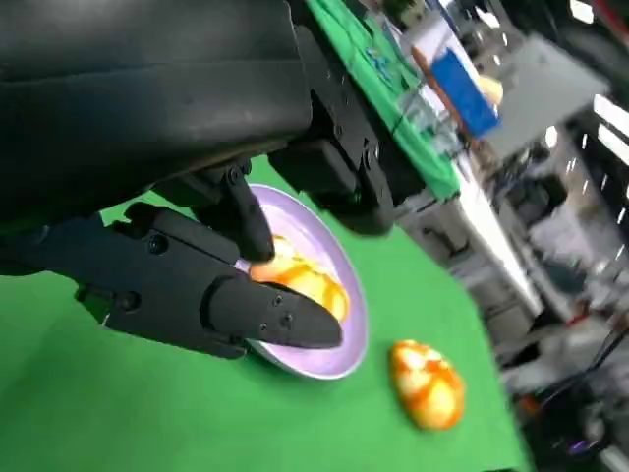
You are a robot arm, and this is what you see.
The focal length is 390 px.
What's the camera's distance to the surface at column 453, row 321? No need to be exact. Spell it out. -> Seven hundred eight millimetres.
The surface at column 536, row 386: more than 1400 millimetres from the lens or not? Return a boolean. -> True
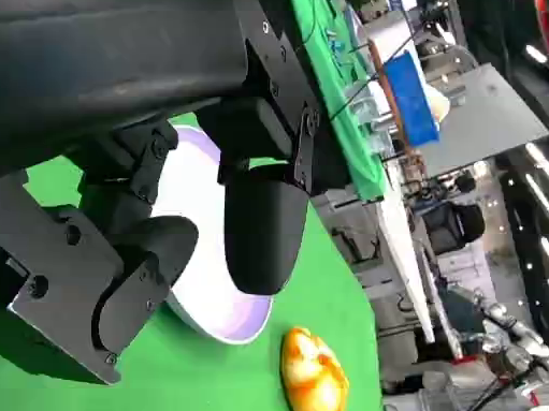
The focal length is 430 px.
What's the camera's distance to the surface at column 350, row 243? No need to be exact. Spell it out. -> Three thousand one hundred sixty-five millimetres.
The surface at column 396, row 383: more than 5000 millimetres from the lens or not? Return a boolean. -> False
